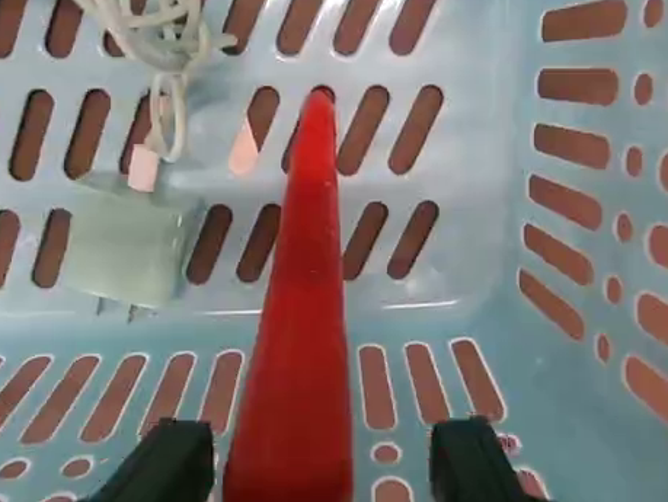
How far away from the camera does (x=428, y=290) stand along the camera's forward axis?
0.25m

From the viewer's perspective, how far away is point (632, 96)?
15.2cm

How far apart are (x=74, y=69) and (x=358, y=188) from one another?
0.12 metres

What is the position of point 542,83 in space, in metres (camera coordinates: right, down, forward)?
(0.076, -0.061, 0.203)

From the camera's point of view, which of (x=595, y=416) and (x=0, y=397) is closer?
(x=595, y=416)

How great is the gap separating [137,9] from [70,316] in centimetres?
12.9

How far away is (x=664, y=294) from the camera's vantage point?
0.14 meters

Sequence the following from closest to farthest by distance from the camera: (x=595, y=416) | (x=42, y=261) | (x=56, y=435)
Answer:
(x=595, y=416), (x=56, y=435), (x=42, y=261)

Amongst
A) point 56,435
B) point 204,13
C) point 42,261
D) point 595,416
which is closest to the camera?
point 595,416

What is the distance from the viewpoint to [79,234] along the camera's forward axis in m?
0.22

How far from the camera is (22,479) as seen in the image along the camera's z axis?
17.2 cm

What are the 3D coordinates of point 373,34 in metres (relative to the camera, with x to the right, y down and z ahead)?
(0.016, -0.085, 0.220)

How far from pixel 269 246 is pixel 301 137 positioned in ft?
0.18

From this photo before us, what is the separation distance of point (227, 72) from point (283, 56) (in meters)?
0.02

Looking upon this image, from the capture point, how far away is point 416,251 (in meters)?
0.25

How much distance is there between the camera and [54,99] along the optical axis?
224mm

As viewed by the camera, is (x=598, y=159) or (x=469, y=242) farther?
(x=469, y=242)

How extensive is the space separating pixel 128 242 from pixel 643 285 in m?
0.18

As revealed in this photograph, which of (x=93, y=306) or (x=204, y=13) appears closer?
(x=204, y=13)

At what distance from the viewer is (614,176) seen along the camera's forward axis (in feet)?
0.53

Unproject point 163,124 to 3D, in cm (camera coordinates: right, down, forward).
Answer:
(-6.6, -5.0, 22.4)

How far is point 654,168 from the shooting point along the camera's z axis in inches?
5.69

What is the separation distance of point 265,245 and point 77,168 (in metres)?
0.08
